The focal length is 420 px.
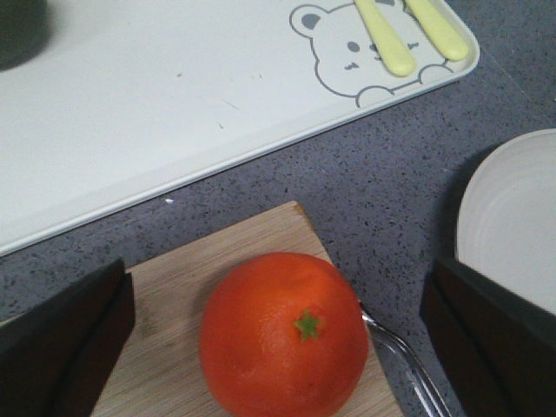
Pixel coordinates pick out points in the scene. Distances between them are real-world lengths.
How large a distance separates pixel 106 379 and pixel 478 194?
23.7cm

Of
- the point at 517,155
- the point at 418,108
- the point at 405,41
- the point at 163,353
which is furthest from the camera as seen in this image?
the point at 405,41

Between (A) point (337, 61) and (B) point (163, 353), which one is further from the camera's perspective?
(A) point (337, 61)

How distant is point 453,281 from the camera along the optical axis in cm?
8.9

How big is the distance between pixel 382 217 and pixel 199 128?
12.8cm

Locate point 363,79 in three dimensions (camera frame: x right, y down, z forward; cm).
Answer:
(6.1, -7.9, 30.6)

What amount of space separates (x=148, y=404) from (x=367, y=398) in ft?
0.330

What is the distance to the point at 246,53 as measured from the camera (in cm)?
30.2

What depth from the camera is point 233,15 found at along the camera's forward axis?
0.316 metres

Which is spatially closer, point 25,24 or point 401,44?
point 25,24

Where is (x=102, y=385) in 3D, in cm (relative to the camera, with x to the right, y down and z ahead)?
(-3.5, 3.9, 8.6)

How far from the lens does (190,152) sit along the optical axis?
261 mm

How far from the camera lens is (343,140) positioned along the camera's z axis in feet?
0.938

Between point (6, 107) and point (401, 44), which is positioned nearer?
point (6, 107)

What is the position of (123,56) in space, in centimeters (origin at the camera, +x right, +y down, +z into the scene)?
(-10.3, -8.9, 28.6)

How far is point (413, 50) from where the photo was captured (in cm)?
32.7

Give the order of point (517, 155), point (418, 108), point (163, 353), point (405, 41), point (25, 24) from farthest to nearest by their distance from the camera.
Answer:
point (405, 41) > point (418, 108) > point (517, 155) > point (25, 24) > point (163, 353)

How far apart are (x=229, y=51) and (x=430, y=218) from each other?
177mm

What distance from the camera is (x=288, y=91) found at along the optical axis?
0.292 m

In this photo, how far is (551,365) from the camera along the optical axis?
0.063 metres

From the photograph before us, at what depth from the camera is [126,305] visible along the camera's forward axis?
9.8cm

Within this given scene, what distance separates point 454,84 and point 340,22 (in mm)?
99

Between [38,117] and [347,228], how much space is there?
19.7 cm
